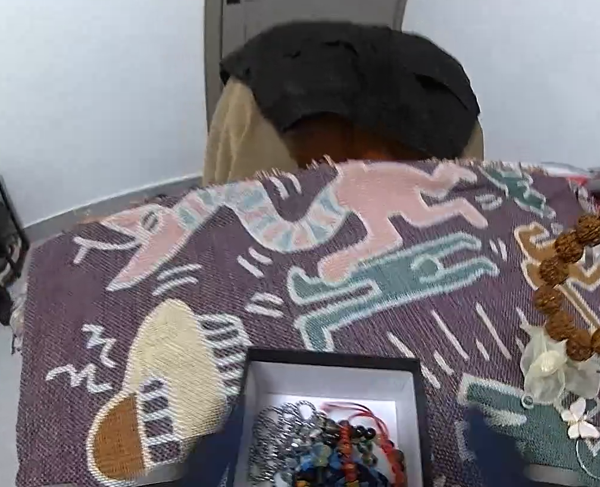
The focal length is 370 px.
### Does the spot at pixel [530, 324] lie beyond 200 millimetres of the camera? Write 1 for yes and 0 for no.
1

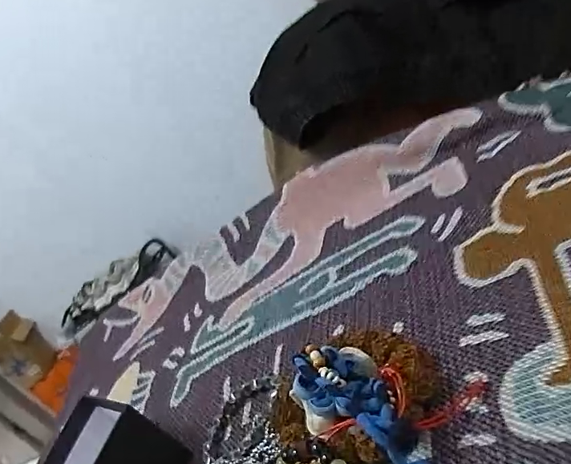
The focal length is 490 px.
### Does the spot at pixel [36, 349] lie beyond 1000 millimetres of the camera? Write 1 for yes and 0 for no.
1

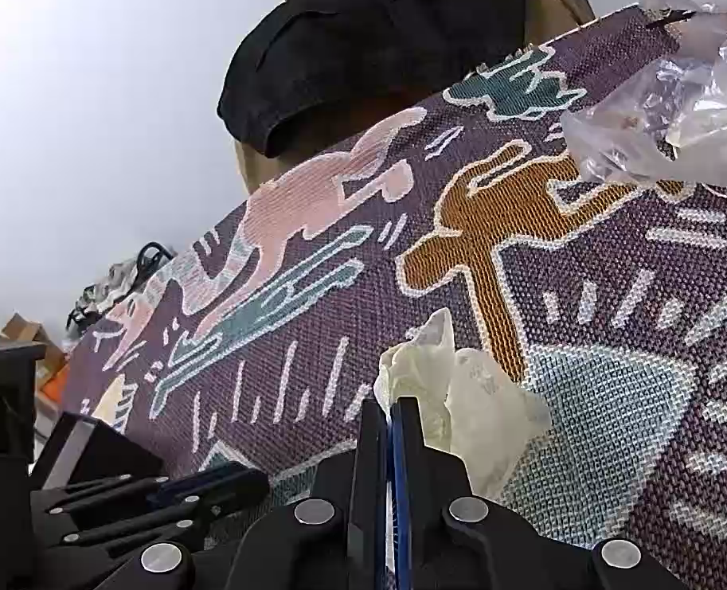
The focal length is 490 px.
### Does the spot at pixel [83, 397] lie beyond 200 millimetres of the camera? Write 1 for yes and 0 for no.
1

